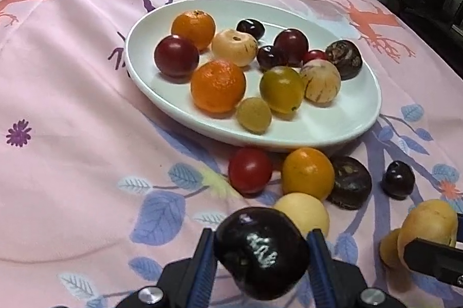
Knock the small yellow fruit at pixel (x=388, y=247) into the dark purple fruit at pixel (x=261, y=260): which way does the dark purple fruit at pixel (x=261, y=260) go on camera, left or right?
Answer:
left
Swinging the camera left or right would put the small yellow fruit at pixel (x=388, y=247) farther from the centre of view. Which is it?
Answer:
left
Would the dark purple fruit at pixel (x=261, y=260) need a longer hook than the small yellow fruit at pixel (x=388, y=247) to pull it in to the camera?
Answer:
no
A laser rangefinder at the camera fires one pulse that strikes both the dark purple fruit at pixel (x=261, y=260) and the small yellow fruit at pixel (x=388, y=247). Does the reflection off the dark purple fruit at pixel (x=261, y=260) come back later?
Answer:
no
